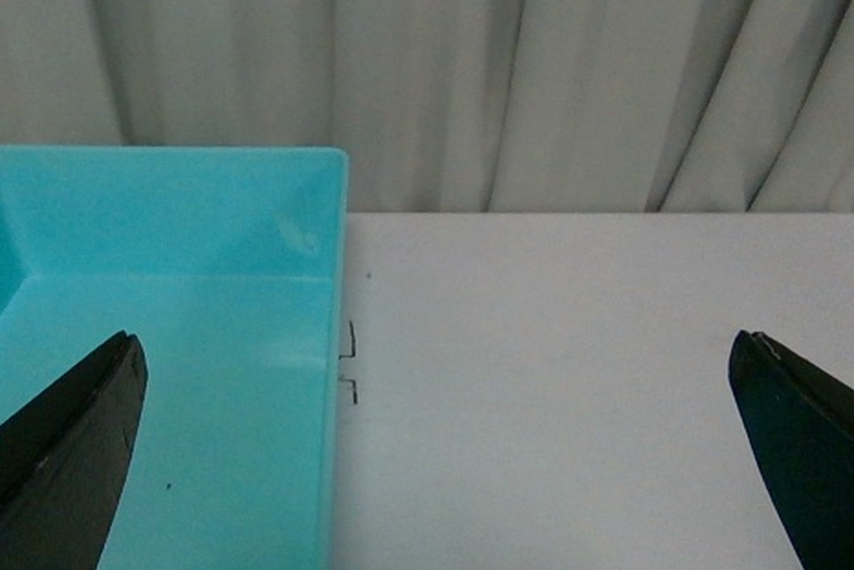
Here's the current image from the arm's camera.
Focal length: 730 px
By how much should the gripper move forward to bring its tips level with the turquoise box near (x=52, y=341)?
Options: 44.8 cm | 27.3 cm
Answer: 27.3 cm
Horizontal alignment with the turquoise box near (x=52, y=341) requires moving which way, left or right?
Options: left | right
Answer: left
